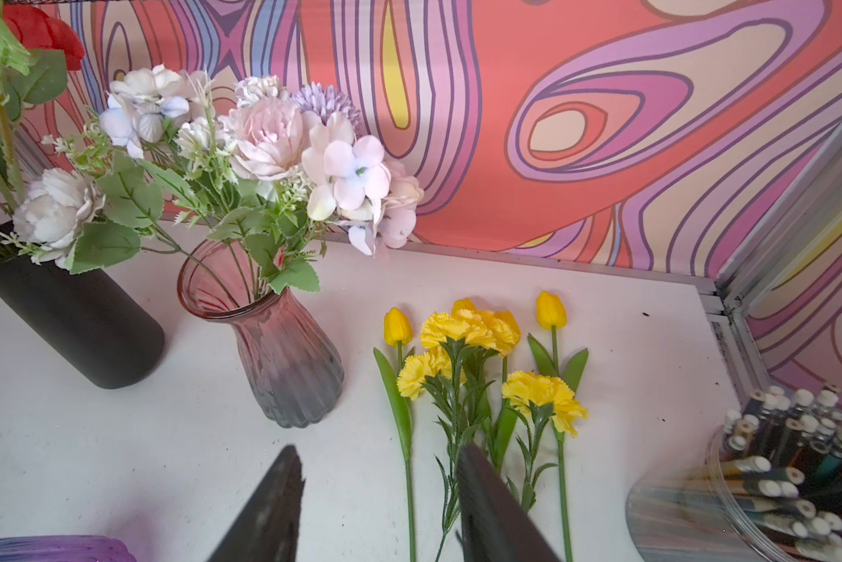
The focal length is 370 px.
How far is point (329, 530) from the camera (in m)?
0.359
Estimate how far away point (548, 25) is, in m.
0.381
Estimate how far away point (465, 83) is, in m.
0.444
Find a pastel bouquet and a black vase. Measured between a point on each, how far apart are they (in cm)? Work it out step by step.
Pastel bouquet: pixel (276, 169), depth ≈ 22.6 cm
Black vase: pixel (78, 311), depth ≈ 41.1 cm
Gap across the image ≈ 29.2 cm
Depth gap = 41.1 - 22.6 = 18.5 cm
Distance = √(gap across the image² + depth gap²) = √(29.2² + 18.5²) = 34.6 cm
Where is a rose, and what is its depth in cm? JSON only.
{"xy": [63, 196], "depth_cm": 25.3}
